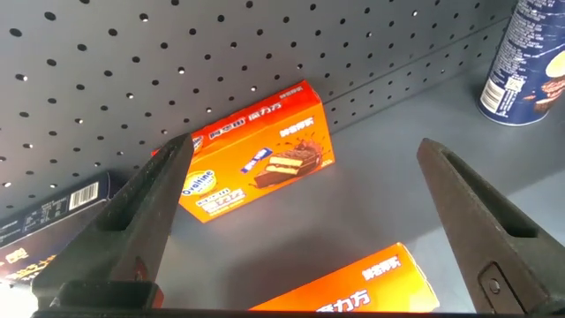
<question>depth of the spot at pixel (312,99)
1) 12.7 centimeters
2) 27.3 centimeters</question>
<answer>2</answer>
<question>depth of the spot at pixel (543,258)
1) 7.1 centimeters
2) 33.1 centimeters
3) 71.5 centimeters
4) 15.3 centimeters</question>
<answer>1</answer>
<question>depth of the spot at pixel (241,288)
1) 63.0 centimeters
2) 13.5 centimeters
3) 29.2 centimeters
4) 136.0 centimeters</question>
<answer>3</answer>
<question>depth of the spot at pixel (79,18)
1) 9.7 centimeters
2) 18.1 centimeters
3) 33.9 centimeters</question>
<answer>2</answer>
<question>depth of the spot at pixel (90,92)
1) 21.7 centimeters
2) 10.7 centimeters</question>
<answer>1</answer>
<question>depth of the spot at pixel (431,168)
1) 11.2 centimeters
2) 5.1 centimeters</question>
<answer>1</answer>
